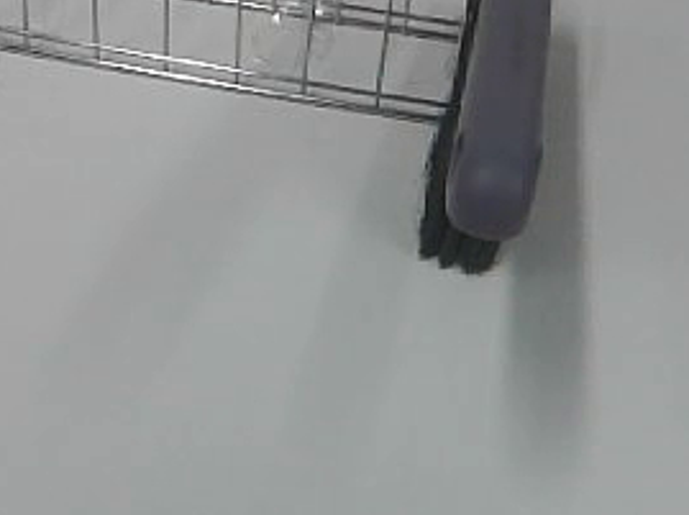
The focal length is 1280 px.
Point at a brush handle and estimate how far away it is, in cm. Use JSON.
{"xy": [500, 119], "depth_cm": 40.0}
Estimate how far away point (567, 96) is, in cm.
67.1
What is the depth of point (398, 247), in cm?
57.3
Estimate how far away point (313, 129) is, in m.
0.634
